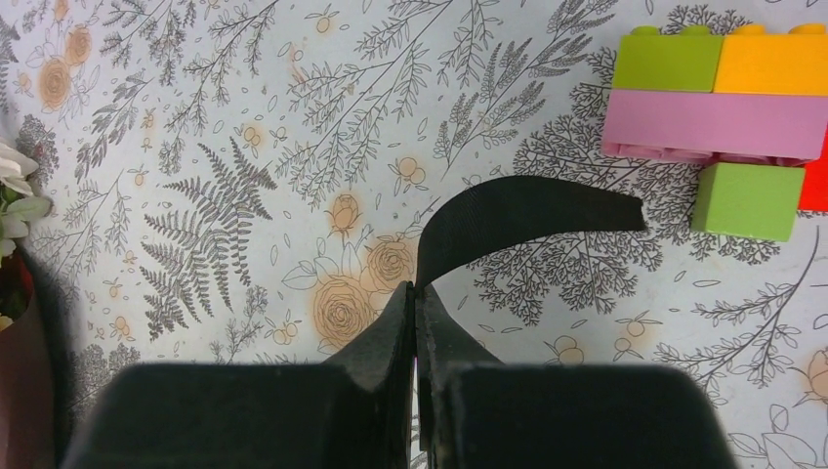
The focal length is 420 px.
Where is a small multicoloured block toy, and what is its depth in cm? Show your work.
Position in the image: (720, 97)
Endpoints: (715, 35), (715, 232)
Span in pixels = 232 - 35 = 197 px
Physical span ~ 6.6 cm
Depth = focal length * physical span / span in pixels = 420 * 6.6 / 197 = 14.1 cm
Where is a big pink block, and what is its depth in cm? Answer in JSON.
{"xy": [685, 127], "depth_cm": 14.4}
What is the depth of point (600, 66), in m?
0.182
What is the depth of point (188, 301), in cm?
28.4
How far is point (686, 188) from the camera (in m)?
0.172
